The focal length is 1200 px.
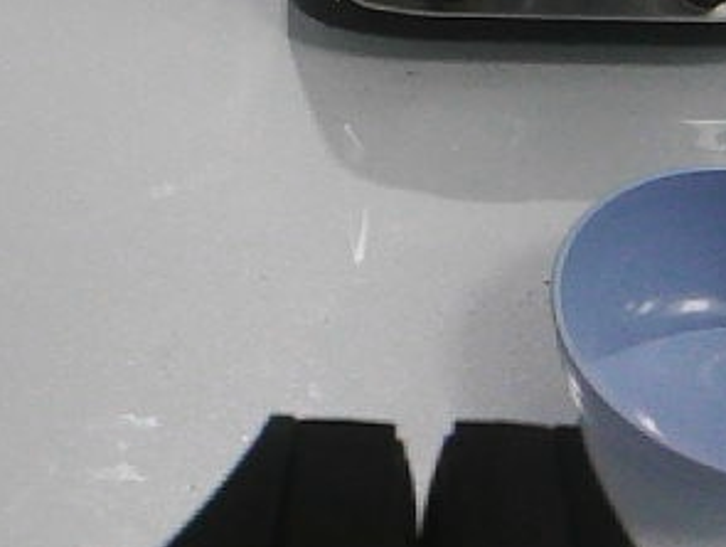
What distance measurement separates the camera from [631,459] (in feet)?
1.270

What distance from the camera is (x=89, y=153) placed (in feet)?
1.711

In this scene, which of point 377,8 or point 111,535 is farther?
point 377,8

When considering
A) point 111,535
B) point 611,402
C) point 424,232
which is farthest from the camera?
point 424,232

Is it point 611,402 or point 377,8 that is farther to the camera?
point 377,8

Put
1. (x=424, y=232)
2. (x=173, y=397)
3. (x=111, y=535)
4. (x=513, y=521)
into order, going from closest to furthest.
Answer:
(x=513, y=521) → (x=111, y=535) → (x=173, y=397) → (x=424, y=232)

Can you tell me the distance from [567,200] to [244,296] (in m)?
0.140

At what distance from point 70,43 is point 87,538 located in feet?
0.875

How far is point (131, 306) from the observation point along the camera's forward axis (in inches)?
18.19

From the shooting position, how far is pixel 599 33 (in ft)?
1.793

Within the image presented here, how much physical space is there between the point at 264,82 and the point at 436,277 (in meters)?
0.141

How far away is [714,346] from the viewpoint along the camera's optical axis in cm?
43.8

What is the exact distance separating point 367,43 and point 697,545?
0.289 m

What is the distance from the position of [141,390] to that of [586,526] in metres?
0.352

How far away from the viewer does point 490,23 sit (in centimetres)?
54.4

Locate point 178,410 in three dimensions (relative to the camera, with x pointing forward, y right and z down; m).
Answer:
(0.429, -0.064, 0.048)

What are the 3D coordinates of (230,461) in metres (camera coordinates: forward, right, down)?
(0.415, -0.045, 0.064)

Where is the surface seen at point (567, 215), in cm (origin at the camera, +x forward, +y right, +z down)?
(49.2, 8.4, -2.4)

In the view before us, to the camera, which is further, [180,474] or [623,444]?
[180,474]

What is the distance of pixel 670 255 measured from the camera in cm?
43.9

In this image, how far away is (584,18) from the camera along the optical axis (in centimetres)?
53.7

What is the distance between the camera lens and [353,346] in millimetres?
448
